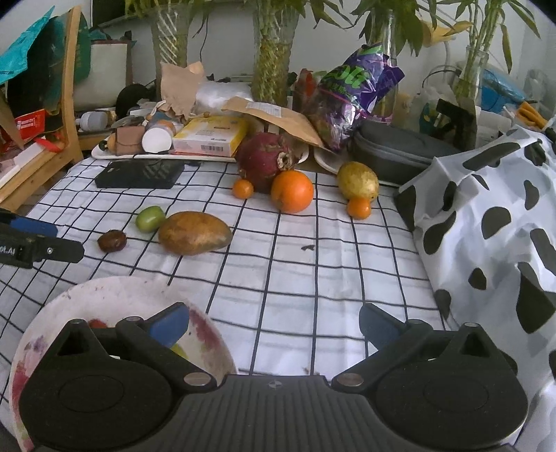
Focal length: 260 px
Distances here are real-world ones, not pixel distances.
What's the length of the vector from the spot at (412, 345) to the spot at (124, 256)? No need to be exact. 28 centimeters
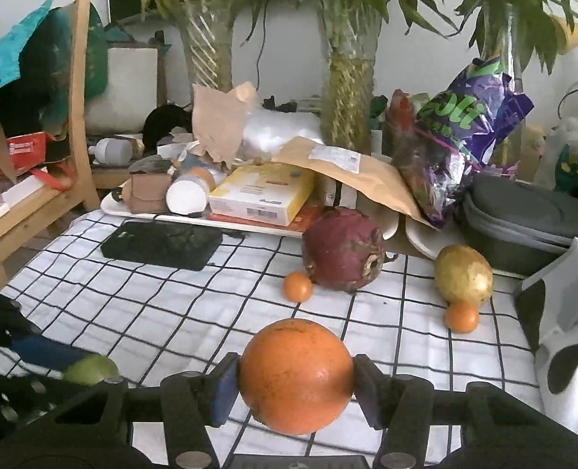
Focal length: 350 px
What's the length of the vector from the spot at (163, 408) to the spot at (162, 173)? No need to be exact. 41 centimeters
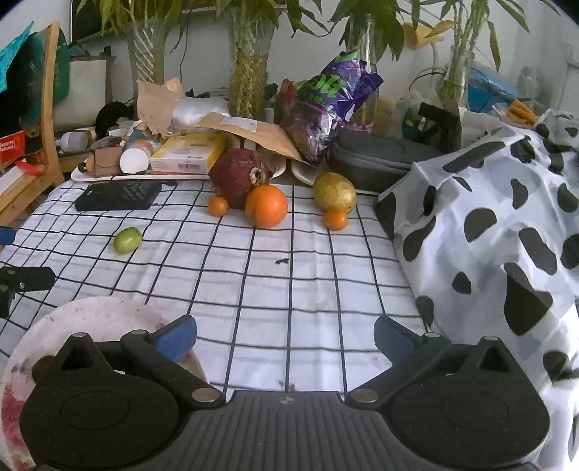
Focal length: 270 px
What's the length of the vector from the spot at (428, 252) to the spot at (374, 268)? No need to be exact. 7 centimeters
